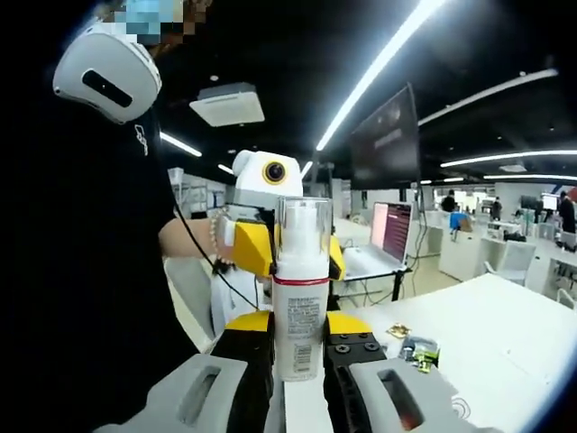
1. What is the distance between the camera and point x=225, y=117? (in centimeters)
~247 centimeters
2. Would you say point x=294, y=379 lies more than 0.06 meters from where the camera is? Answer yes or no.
Yes
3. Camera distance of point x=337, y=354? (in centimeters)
~7 centimeters
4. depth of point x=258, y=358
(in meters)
~0.06 meters
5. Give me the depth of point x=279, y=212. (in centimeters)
~9 centimeters
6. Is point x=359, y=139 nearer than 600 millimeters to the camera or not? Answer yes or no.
No
